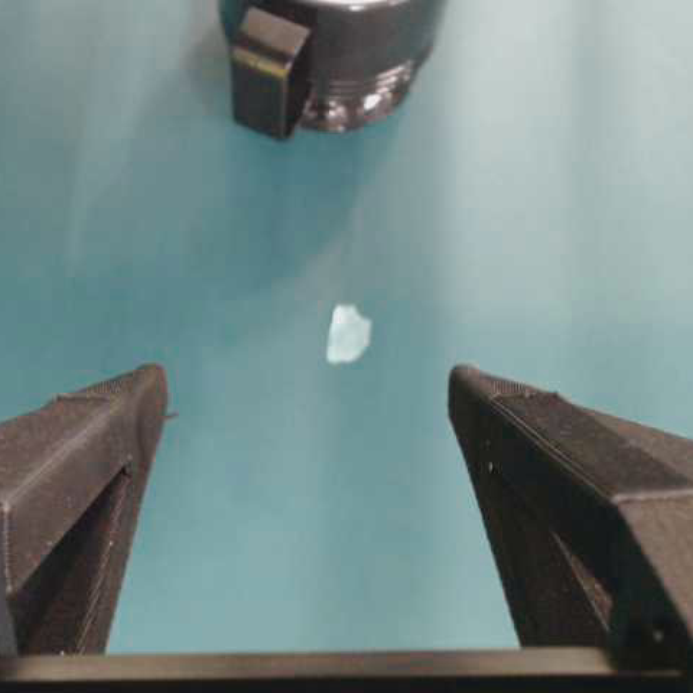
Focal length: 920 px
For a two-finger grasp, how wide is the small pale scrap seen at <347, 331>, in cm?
Close to 1.3 cm.
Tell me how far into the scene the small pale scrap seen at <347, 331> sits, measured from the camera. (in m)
Estimated at 0.275 m.
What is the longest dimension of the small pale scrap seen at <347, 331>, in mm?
I'd guess 18 mm.
